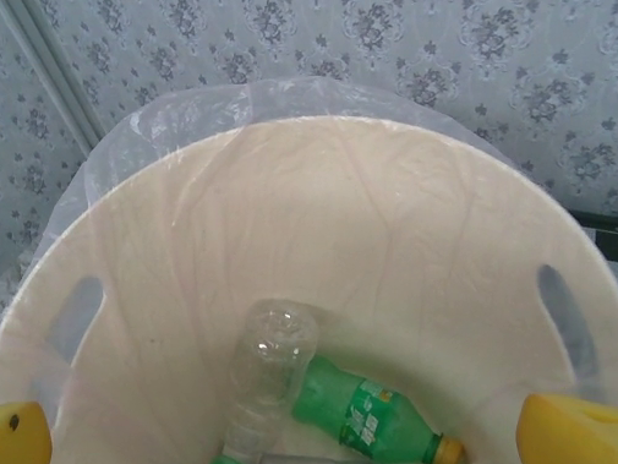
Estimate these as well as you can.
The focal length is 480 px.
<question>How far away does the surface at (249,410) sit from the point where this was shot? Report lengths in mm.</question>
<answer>Around 383 millimeters.</answer>
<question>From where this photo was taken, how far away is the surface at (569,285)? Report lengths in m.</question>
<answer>Close to 0.214 meters.</answer>
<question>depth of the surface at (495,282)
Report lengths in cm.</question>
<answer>It's 27.8 centimeters away.</answer>
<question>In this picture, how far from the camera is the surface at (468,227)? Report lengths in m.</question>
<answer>Roughly 0.278 meters from the viewpoint.</answer>
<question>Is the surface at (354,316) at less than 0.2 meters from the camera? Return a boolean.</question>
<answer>False</answer>
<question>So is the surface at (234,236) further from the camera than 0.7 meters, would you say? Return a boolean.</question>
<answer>False</answer>
